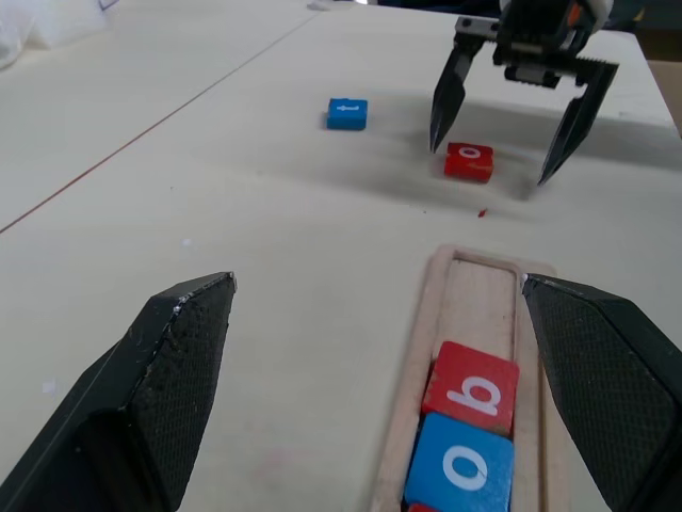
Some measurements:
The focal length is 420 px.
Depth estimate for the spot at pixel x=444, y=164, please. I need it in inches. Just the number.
10.9

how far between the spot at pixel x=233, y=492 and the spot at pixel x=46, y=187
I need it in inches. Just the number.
8.9

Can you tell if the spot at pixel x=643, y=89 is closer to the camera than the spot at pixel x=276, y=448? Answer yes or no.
No

